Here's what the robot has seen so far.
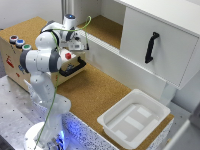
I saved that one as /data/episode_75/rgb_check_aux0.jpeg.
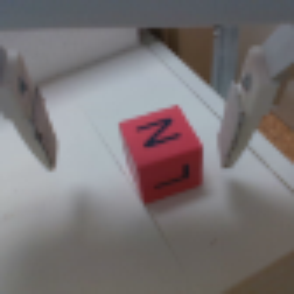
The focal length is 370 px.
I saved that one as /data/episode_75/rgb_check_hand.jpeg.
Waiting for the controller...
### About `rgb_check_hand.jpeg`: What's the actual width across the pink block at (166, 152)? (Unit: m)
About 0.036 m.

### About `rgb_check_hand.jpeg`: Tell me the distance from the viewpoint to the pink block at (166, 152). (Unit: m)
About 0.178 m.

